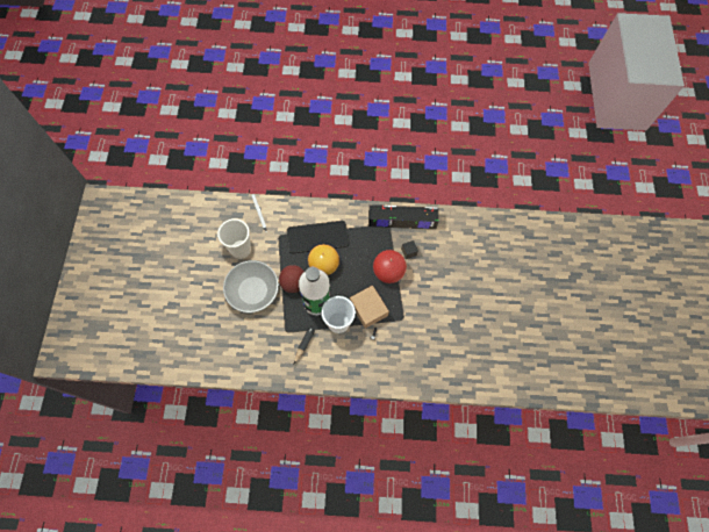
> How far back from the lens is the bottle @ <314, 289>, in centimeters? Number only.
118
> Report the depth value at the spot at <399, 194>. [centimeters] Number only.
216
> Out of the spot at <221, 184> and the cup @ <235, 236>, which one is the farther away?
spot at <221, 184>
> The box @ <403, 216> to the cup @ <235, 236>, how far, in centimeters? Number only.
42
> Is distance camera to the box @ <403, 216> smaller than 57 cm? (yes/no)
No.
